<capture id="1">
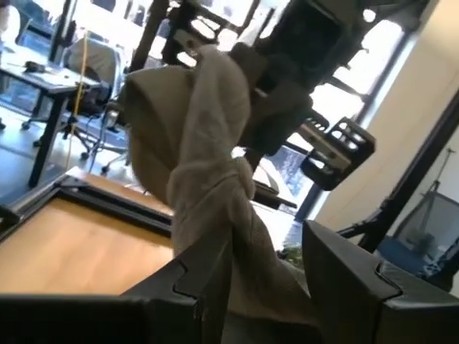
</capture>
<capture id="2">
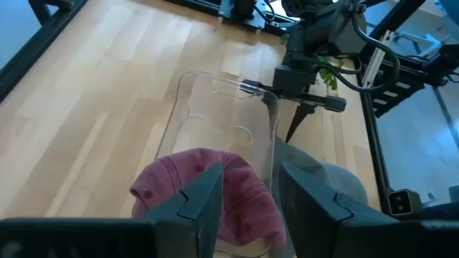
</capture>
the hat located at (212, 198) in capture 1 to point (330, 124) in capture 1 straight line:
0.16 m.
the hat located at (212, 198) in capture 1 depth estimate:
0.11 m.
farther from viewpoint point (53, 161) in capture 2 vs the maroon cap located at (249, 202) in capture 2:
Point (53, 161) in capture 2.
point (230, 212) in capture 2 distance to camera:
0.26 m.
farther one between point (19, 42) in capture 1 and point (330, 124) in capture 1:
Point (19, 42) in capture 1.
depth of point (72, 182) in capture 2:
0.35 m.
